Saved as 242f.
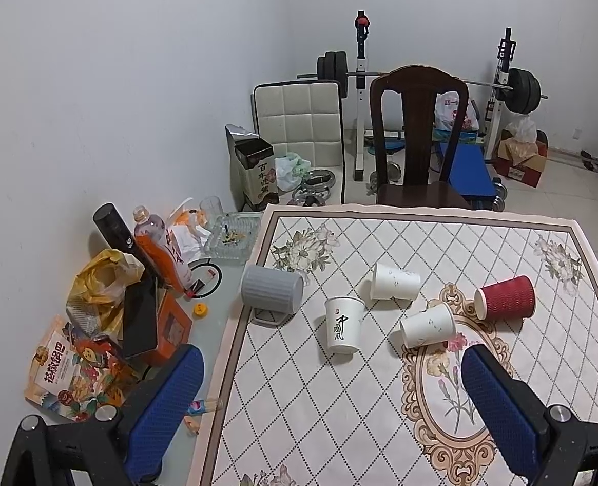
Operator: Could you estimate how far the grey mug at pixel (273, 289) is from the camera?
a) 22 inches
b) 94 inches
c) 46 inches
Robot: a
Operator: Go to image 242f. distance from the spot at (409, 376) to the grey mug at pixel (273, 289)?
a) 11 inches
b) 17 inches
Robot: a
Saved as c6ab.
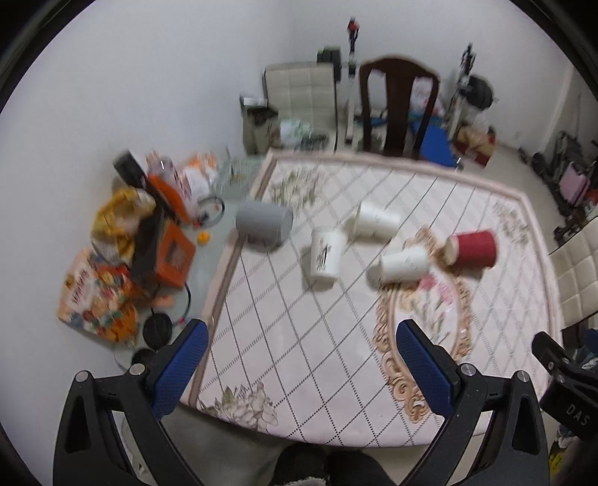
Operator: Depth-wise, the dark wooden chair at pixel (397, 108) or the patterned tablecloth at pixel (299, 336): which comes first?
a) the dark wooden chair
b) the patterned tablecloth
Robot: b
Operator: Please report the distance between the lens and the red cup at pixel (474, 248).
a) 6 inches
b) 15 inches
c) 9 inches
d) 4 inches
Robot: b
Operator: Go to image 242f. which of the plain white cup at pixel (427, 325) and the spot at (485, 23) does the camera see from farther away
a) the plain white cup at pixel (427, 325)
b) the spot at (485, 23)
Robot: b
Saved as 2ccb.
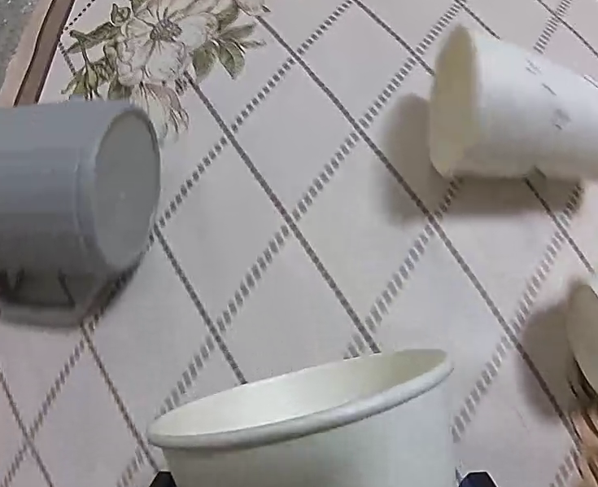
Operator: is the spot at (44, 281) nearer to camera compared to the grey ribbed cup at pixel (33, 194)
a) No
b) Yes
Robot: a
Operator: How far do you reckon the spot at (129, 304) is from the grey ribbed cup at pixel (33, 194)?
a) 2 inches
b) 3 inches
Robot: b
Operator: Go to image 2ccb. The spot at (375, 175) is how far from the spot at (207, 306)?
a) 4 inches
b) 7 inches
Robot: a
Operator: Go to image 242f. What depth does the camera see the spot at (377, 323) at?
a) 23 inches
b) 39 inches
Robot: a
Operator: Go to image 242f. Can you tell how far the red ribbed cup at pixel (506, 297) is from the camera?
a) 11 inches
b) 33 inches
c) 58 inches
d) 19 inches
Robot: d
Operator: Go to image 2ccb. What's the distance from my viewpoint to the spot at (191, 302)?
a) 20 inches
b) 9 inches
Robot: b
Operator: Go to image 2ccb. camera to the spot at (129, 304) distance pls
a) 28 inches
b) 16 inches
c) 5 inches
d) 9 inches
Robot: d
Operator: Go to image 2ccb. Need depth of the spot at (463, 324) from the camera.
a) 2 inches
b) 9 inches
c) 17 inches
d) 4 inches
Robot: b
